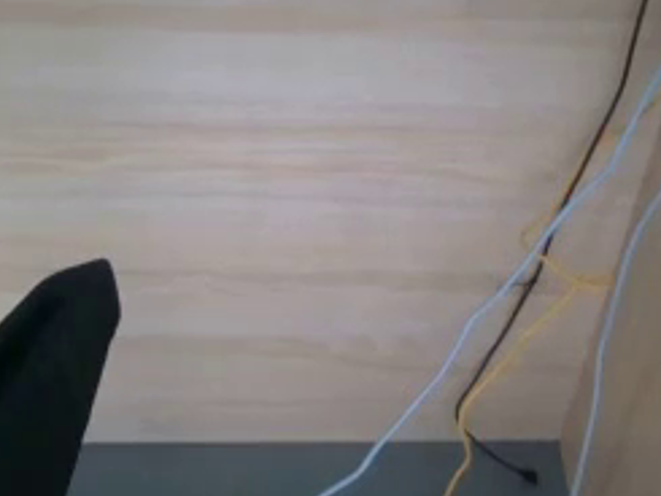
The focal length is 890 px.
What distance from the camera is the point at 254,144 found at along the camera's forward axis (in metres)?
0.914

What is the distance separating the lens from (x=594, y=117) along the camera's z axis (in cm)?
88.5

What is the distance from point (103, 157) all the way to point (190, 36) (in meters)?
0.162

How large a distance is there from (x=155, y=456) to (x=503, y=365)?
469mm

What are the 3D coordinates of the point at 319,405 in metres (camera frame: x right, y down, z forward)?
(-0.010, 0.207, 1.172)

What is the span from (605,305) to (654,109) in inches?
10.41

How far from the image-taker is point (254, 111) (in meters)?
0.891

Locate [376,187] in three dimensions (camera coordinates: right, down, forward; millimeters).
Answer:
(50, -57, 947)

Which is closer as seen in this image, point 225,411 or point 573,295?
point 573,295

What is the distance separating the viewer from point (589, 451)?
1.079m

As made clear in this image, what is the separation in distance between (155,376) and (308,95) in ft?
1.434

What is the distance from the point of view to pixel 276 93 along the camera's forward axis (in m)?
0.877

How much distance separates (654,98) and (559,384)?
422mm

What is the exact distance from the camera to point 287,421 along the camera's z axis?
119.4 centimetres

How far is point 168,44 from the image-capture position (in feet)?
2.783

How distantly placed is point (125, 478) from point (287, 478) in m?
0.207

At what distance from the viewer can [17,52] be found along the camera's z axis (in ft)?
2.805

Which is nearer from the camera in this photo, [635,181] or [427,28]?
[427,28]

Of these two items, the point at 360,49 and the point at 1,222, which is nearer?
the point at 360,49

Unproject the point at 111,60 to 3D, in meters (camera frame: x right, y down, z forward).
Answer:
(-0.191, -0.163, 0.859)

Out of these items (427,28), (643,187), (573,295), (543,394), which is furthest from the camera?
(543,394)

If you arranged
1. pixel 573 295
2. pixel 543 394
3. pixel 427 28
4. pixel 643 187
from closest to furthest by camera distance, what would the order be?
pixel 427 28 < pixel 643 187 < pixel 573 295 < pixel 543 394

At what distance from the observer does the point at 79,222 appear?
97.9 cm
